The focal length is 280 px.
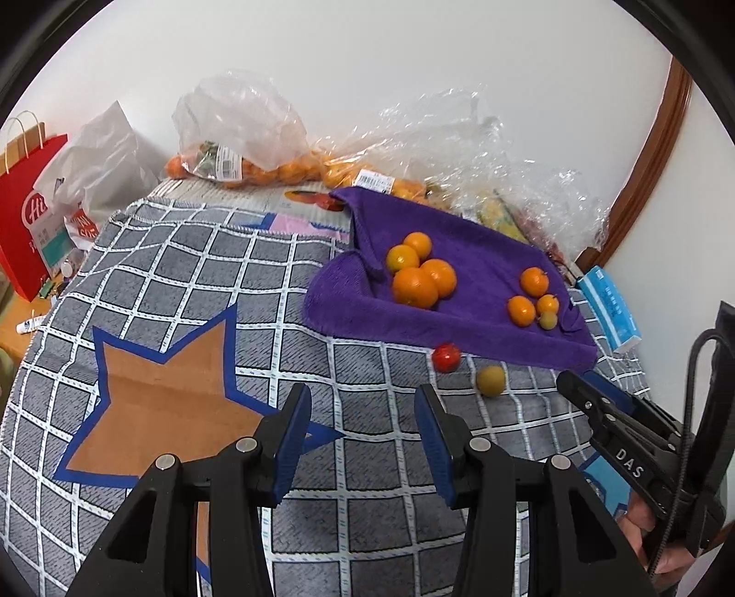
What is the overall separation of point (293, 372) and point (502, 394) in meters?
0.183

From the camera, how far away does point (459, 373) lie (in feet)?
0.759

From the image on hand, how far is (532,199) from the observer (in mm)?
377

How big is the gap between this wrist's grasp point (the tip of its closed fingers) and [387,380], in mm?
77

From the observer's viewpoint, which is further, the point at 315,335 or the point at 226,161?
the point at 226,161

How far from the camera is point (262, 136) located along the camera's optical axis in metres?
0.237

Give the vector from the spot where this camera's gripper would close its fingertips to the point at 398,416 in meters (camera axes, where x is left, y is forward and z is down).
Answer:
(-0.025, 0.056, 0.033)

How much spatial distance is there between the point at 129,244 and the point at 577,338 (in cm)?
54.8

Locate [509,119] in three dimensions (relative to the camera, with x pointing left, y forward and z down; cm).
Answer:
(-27.0, 37.1, -36.8)

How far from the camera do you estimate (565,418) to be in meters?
0.228

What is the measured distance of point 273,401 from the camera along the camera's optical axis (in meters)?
0.169

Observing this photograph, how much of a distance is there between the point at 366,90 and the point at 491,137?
0.758 ft

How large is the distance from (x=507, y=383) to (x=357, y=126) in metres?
0.398

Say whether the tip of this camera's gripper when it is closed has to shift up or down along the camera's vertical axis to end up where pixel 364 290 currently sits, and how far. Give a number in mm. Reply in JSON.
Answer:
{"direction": "up", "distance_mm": 56}

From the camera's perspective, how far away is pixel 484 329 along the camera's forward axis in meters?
0.227

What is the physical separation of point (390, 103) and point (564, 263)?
0.429 metres

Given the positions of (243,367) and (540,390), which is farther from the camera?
(540,390)

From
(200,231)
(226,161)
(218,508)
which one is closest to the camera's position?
(218,508)

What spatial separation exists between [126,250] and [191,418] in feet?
0.640

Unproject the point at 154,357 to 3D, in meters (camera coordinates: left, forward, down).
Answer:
(0.145, 0.158, 0.027)

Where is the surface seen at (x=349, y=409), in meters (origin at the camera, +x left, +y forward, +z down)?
(0.009, 0.181, 0.060)

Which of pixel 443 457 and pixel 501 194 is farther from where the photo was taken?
pixel 501 194

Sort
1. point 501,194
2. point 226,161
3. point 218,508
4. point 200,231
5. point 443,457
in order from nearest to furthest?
point 218,508
point 443,457
point 200,231
point 226,161
point 501,194

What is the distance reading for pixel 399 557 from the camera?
0.386 feet

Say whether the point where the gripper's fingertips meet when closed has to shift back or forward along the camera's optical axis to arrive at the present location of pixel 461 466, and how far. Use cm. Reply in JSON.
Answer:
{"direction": "back", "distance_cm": 6.0}

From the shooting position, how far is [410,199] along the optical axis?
0.377m

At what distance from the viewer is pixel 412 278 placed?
233 mm
